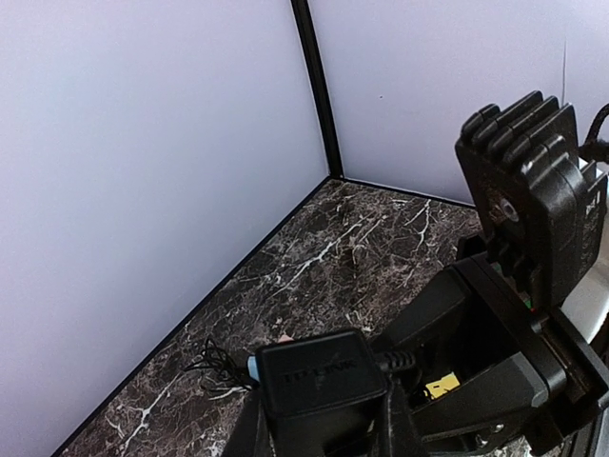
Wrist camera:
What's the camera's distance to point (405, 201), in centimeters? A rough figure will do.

78 cm or so.

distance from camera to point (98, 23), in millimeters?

The camera is 378 mm from point (98, 23).

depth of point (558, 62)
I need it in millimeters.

It's 424 mm away.

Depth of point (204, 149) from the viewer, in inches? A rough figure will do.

24 in from the camera.

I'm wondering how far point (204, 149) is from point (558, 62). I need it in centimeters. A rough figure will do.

Best guess: 73 cm.

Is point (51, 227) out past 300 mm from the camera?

Yes

